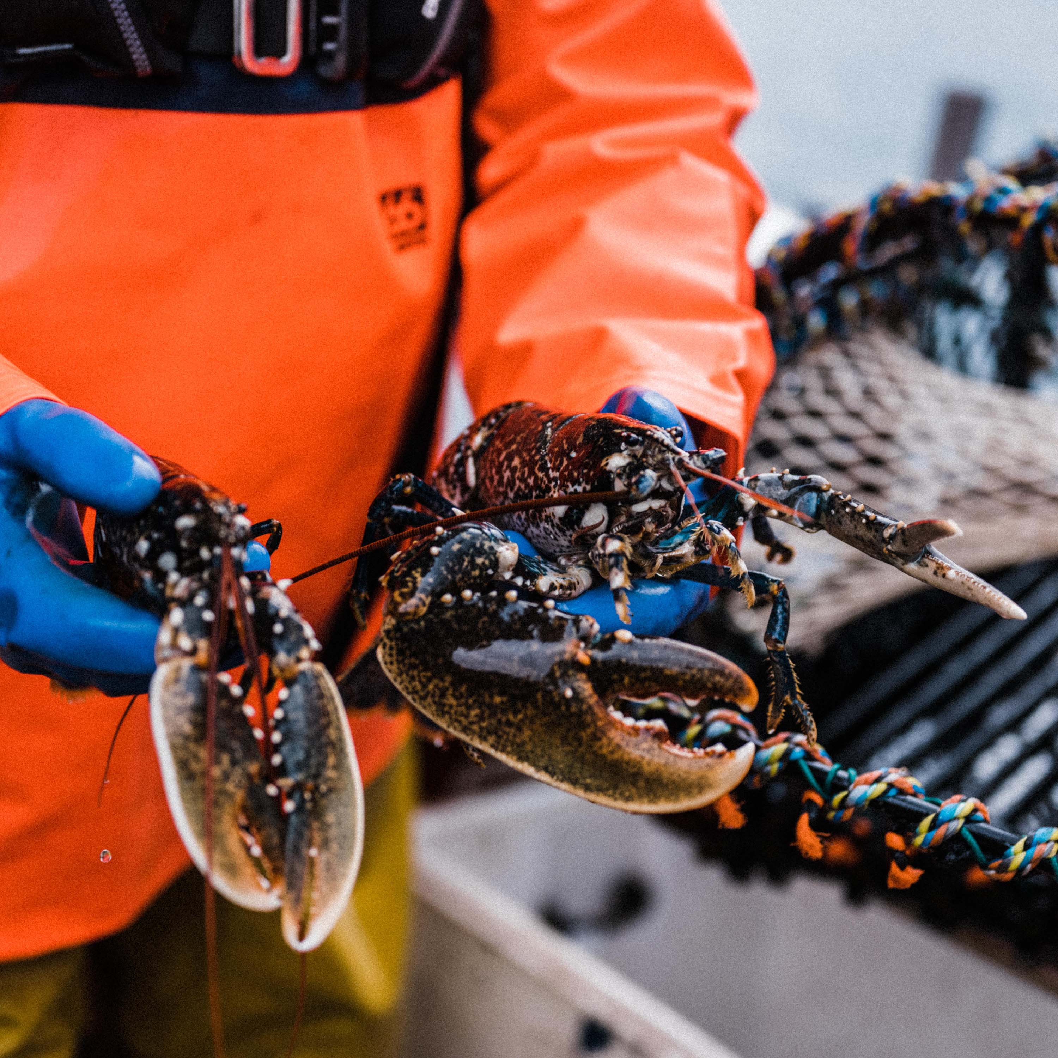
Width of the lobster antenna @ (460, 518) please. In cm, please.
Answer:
around 0.4 centimetres
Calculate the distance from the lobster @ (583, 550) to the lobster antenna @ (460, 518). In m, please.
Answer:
around 0.052 metres
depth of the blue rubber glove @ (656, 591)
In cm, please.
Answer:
around 53.6 centimetres
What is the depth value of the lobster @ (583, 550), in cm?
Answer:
around 53.5 centimetres
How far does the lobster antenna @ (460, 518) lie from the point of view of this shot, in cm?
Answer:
around 51.3 centimetres
